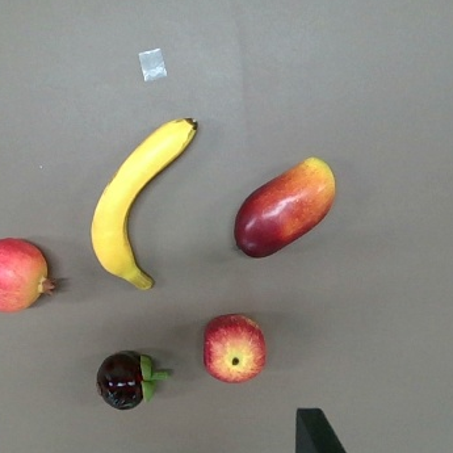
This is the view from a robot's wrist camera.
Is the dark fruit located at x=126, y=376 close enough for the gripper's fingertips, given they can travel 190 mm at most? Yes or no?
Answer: no
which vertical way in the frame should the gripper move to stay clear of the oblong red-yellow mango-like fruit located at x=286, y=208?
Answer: down
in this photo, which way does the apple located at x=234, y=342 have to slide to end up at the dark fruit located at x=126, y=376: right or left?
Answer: left
